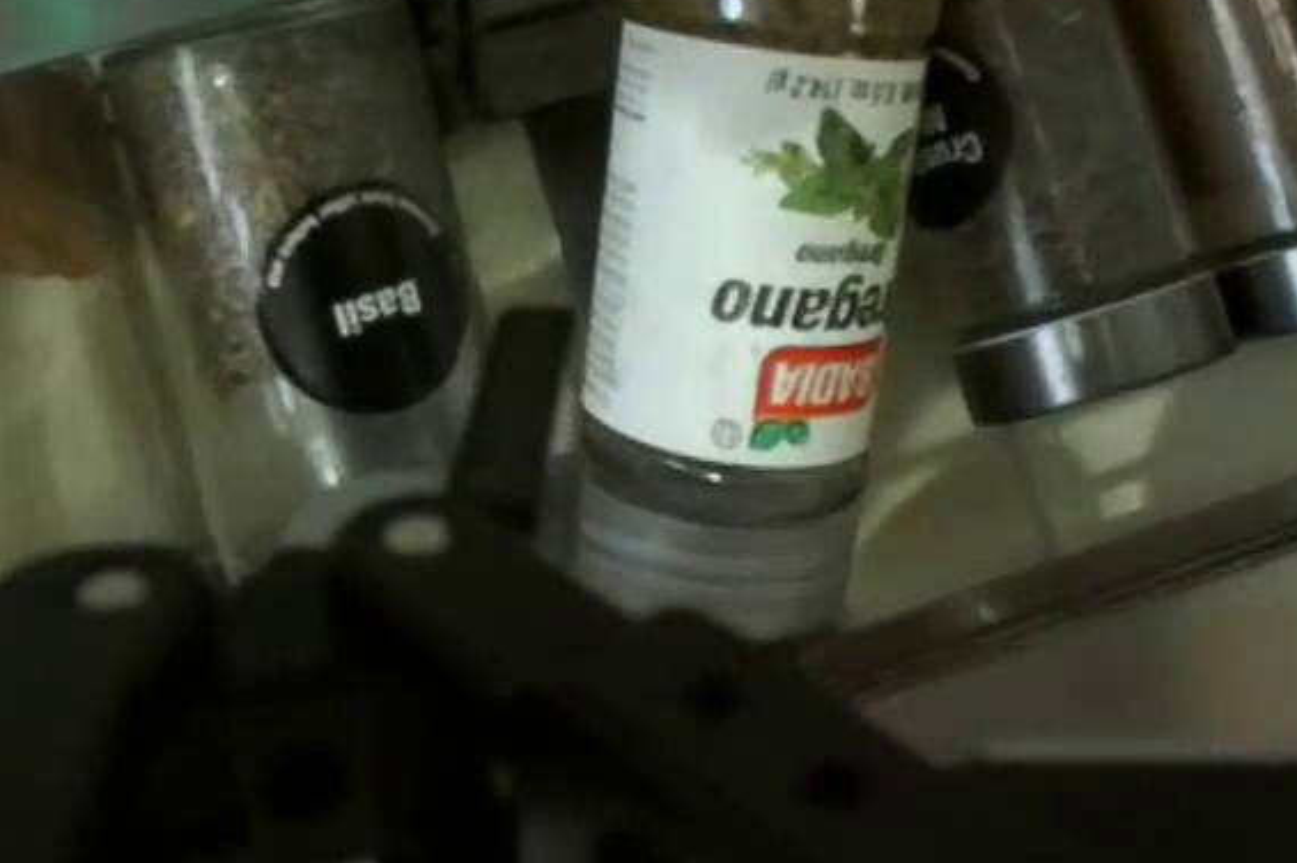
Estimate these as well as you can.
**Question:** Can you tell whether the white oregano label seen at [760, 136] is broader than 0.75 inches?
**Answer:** Yes.

